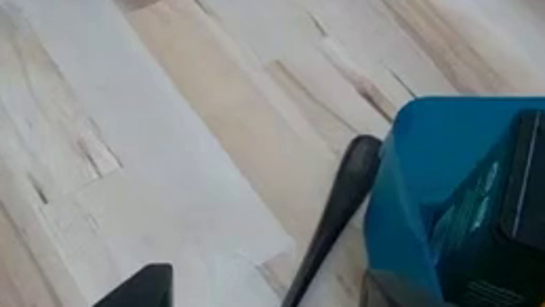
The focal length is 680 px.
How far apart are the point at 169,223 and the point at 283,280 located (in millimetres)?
54

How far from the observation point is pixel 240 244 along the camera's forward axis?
0.956 ft

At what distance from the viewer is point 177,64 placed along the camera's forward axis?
0.34m

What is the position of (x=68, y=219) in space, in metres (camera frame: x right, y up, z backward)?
(-0.087, -0.028, -0.284)

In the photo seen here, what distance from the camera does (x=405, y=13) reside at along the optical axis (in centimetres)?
38.3

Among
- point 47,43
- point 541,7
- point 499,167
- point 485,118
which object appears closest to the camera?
point 499,167

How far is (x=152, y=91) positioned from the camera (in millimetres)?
327

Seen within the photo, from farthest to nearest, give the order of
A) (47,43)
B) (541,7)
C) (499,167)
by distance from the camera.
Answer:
(541,7), (47,43), (499,167)

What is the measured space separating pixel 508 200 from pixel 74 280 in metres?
0.17

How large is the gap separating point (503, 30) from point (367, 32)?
7.8 cm

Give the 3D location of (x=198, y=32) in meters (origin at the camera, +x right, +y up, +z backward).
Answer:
(-0.038, 0.062, -0.352)

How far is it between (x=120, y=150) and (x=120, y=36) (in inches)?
2.68

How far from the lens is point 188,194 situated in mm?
300

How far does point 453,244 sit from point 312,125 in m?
0.10

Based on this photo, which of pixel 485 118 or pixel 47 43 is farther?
pixel 47 43

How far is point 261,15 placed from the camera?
1.198ft

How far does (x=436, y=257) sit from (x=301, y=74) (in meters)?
0.12

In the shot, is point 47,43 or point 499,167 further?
point 47,43

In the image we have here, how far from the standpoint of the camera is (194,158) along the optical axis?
31.1 centimetres

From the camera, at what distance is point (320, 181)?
0.32 meters

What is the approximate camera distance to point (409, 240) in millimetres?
239

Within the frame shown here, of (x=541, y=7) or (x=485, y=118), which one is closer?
(x=485, y=118)

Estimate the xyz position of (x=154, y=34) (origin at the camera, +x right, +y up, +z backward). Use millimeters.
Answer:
(-60, 60, -347)
